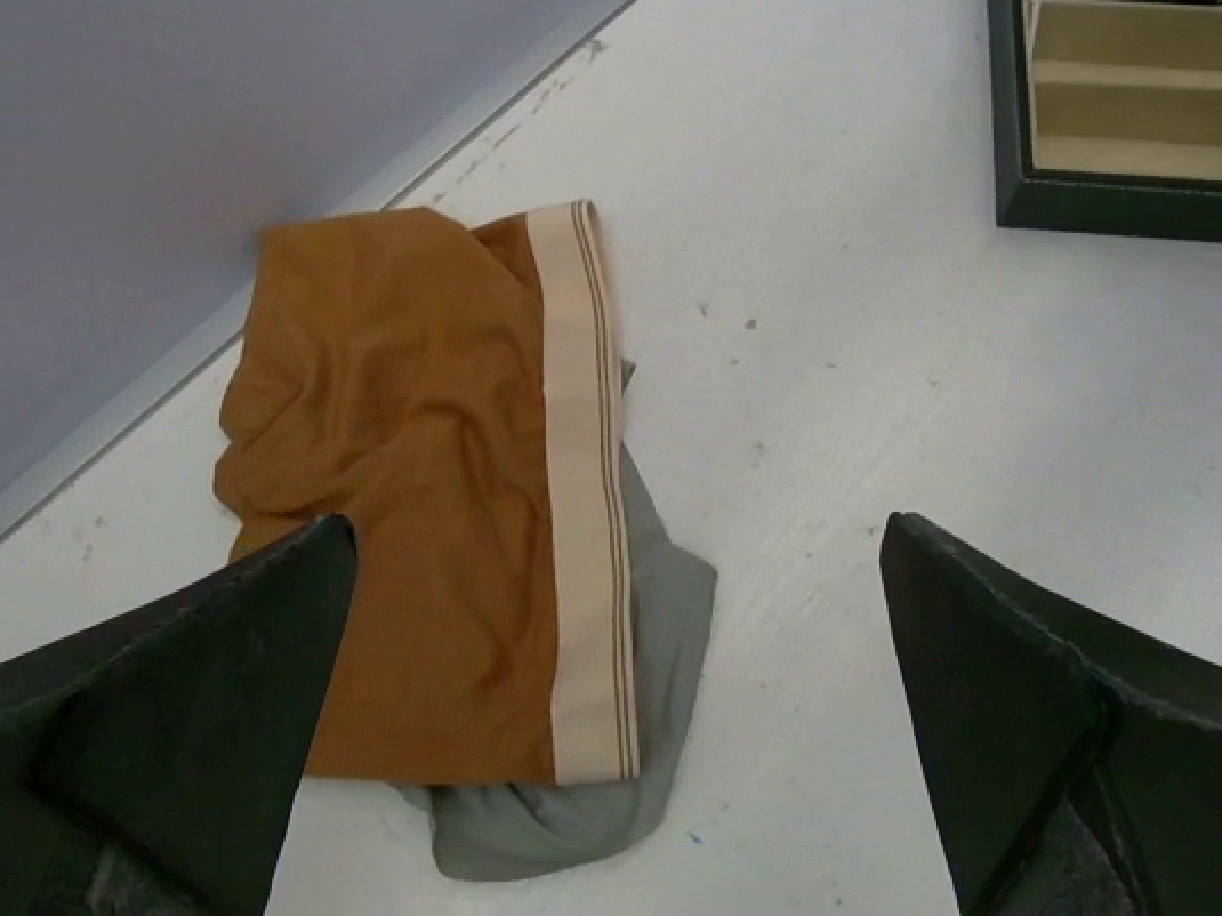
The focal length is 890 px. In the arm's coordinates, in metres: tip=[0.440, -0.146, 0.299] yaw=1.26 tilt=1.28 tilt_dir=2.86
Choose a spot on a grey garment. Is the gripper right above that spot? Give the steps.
Grey garment: pixel (674, 613)
Spot straight below the gripper: (695, 694)
Offset right in the picture ≈ -0.009 m
Offset up in the picture ≈ 0.036 m
Picture right, in the arm's axes = (cos(yaw), sin(yaw)) = (cos(1.26), sin(1.26)) = (0.306, 0.952)
Picture up, in the arm's axes = (-sin(yaw), cos(yaw)) = (-0.952, 0.306)
Move = offset right × picture right + offset up × picture up = -0.009 × (0.306, 0.952) + 0.036 × (-0.952, 0.306) = (-0.037, 0.002) m
Goal = tip + move = (0.440, -0.146) + (-0.037, 0.002) = (0.403, -0.144) m
Distance to move = √((-0.037)² + 0.002²) = 0.037 m
Lined up (within 0.02 m)? 0.037 ≥ 0.02, so no
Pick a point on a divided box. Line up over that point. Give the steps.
Divided box: pixel (1159, 206)
Spot straight below the gripper: (695, 694)
Offset right in the picture ≈ 0.246 m
Offset up in the picture ≈ 0.235 m
Picture right, in the arm's axes = (cos(yaw), sin(yaw)) = (cos(1.26), sin(1.26)) = (0.306, 0.952)
Picture up, in the arm's axes = (-sin(yaw), cos(yaw)) = (-0.952, 0.306)
Move = offset right × picture right + offset up × picture up = 0.246 × (0.306, 0.952) + 0.235 × (-0.952, 0.306) = (-0.148, 0.306) m
Goal = tip + move = (0.440, -0.146) + (-0.148, 0.306) = (0.292, 0.160) m
Distance to move = √((-0.148)² + 0.306²) = 0.340 m
Lined up already (within 0.02 m)? 0.340 ≥ 0.02, so no
